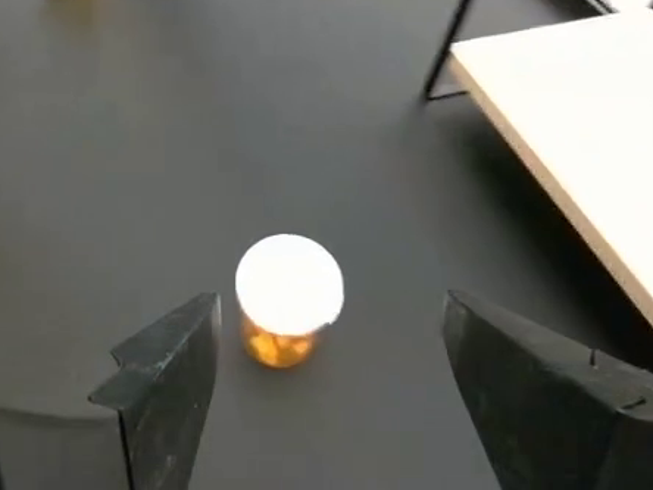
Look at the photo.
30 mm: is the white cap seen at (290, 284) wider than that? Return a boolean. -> true
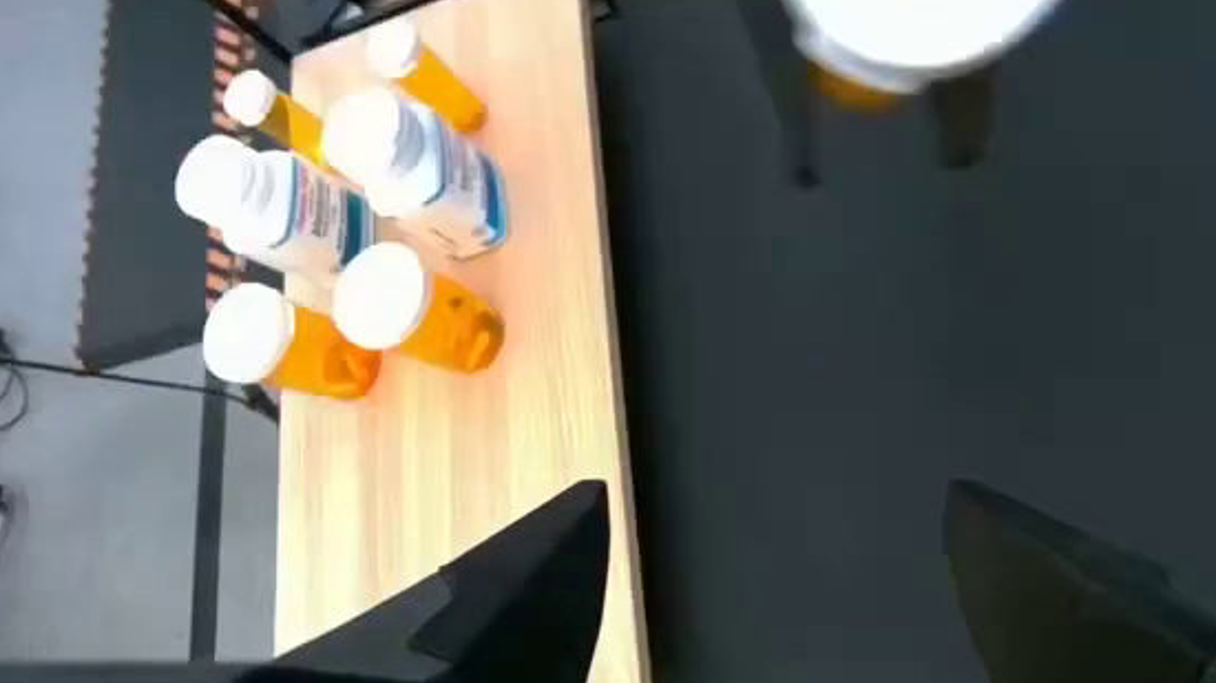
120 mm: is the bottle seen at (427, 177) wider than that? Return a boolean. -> false
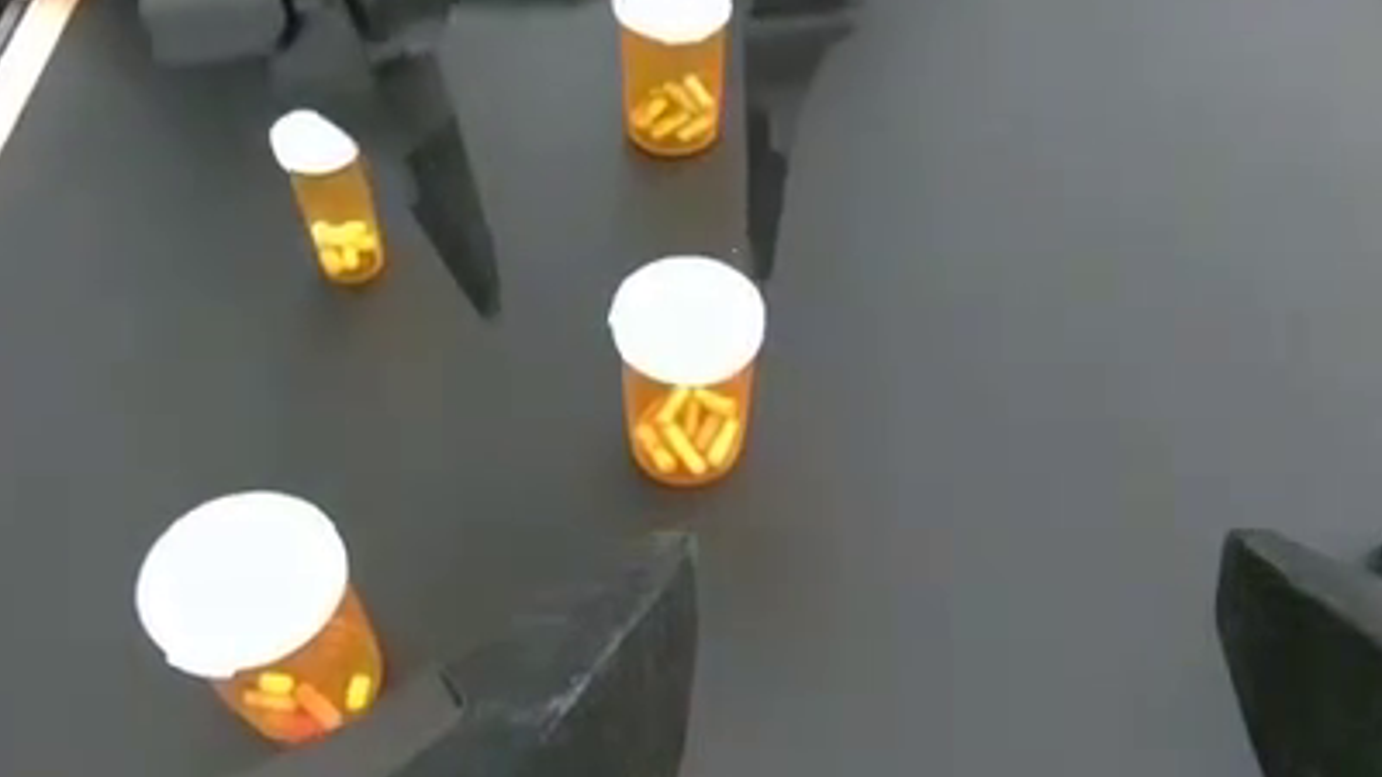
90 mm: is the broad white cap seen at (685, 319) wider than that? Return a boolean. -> false
